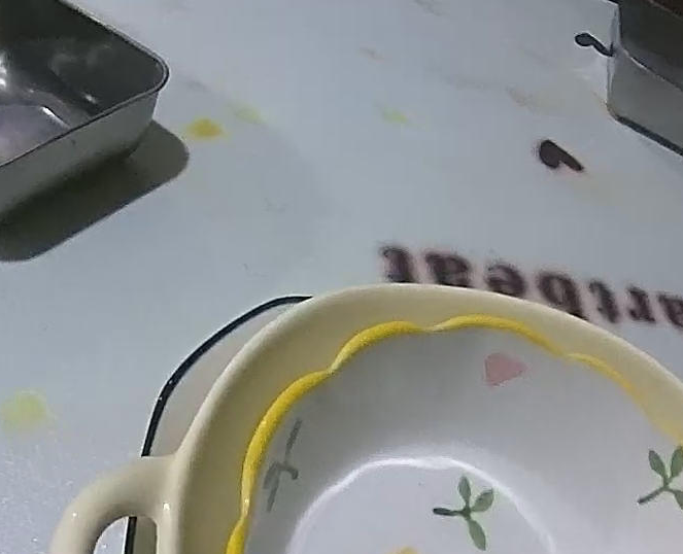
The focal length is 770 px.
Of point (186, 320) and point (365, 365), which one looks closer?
point (365, 365)

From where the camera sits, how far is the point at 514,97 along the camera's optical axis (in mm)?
447

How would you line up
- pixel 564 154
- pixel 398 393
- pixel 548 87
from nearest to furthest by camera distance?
pixel 398 393 < pixel 564 154 < pixel 548 87

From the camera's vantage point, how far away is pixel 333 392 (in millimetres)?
194

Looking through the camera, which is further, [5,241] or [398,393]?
[5,241]

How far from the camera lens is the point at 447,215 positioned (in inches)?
13.92

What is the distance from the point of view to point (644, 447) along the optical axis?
0.690ft

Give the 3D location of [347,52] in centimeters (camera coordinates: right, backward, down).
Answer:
(0.5, -43.2, -13.1)

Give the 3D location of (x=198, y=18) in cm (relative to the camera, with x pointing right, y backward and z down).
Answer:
(-7.9, -42.3, -15.3)

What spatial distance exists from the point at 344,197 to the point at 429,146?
0.069m

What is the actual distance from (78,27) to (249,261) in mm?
136

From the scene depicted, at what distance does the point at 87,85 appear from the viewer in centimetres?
32.8

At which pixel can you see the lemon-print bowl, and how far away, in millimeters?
[482, 491], 209 millimeters

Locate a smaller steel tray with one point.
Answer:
(680, 80)

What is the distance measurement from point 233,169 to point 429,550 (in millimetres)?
201

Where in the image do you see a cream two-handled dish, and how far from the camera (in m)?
(203,421), 0.165 m

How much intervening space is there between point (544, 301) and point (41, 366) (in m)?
0.211

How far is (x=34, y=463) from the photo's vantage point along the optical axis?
0.730 feet

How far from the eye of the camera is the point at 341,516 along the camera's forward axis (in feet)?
0.620

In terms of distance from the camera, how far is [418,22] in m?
0.481
